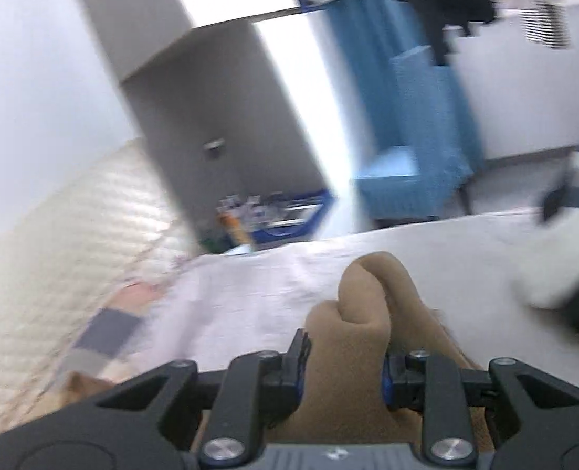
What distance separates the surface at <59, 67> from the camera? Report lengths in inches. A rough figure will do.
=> 50 in.
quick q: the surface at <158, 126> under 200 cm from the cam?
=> Yes.
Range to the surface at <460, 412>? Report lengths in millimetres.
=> 64 mm.
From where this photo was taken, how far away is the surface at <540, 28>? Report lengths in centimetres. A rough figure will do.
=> 134 cm.
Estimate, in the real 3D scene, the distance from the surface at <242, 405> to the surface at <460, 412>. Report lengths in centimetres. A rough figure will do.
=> 4 cm.
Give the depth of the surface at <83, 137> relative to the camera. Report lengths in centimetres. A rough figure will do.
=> 138 cm.
